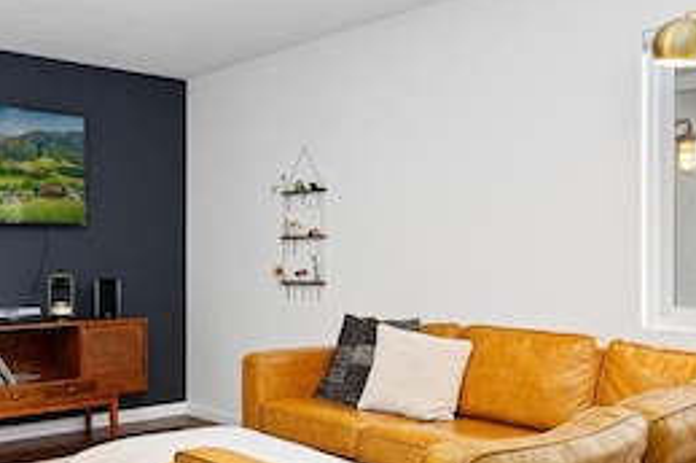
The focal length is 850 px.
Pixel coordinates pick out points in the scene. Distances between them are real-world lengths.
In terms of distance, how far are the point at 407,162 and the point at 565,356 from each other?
55.2 inches

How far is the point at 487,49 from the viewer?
421cm

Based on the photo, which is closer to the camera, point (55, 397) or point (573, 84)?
point (573, 84)

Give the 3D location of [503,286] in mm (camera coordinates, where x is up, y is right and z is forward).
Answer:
(-263, 700, 4133)

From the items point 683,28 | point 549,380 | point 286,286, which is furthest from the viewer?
point 286,286

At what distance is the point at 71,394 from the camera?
15.7 feet

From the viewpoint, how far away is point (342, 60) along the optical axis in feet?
16.2

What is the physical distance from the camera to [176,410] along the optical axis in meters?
5.85

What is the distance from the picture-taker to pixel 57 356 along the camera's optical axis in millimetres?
5071

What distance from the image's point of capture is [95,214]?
5447 millimetres

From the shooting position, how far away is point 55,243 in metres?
5.22

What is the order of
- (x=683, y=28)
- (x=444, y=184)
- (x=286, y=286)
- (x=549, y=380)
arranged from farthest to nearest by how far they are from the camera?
(x=286, y=286)
(x=444, y=184)
(x=549, y=380)
(x=683, y=28)

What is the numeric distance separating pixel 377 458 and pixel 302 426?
1.47 feet

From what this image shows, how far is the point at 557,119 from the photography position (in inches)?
155

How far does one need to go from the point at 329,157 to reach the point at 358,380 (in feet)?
5.08

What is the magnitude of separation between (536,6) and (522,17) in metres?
0.08

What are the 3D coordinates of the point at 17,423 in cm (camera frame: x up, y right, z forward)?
(-121, -208, 504)

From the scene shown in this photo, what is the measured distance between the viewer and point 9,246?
502cm

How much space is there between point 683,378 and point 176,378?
3555mm

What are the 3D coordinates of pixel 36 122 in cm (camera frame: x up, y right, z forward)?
(68, -195, 507)

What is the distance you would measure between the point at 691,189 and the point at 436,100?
4.16 feet

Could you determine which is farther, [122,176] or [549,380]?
[122,176]
